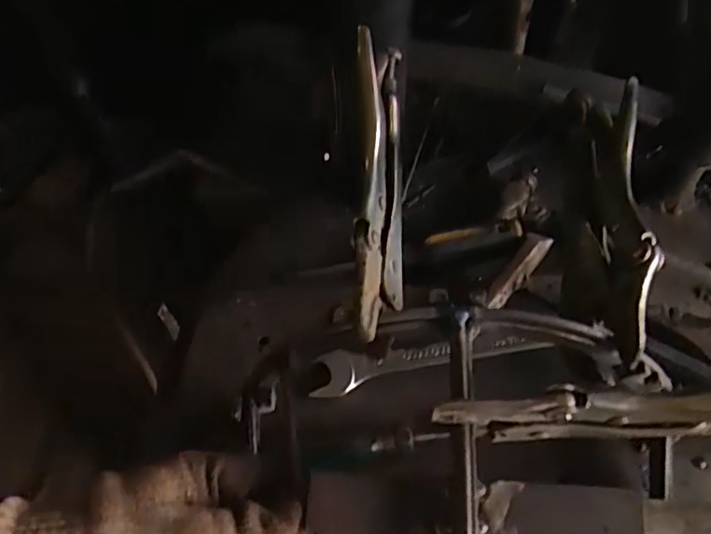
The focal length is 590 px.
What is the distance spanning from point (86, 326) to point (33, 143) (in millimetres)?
484

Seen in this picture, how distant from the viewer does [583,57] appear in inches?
23.74

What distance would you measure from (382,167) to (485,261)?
16.5cm

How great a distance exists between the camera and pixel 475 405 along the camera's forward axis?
25.4 centimetres

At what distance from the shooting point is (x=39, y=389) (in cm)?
117.1

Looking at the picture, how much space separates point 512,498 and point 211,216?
793 mm

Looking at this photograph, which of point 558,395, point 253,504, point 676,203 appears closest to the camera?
point 558,395

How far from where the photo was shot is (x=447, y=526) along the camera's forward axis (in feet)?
0.840

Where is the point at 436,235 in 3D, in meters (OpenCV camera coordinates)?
(0.062, -0.024, 0.454)

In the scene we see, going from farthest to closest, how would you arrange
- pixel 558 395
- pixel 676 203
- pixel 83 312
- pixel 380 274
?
pixel 83 312 > pixel 676 203 > pixel 380 274 > pixel 558 395

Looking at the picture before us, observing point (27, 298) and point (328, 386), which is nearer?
point (328, 386)

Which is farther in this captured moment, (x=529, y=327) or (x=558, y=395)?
(x=529, y=327)

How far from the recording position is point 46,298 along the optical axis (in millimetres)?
1138

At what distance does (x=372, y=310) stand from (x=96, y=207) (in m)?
0.906

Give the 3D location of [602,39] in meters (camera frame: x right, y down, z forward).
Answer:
(0.248, -0.228, 0.595)

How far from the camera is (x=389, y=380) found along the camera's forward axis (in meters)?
0.387

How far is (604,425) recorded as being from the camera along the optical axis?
0.831 feet

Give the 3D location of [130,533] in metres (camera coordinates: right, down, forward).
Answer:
(-0.091, 0.107, 0.238)

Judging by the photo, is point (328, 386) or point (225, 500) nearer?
point (225, 500)

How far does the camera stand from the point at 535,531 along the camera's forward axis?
10.20 inches

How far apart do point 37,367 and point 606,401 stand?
1.184 metres

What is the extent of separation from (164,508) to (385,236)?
0.165 metres

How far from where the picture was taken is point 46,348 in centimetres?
115.6
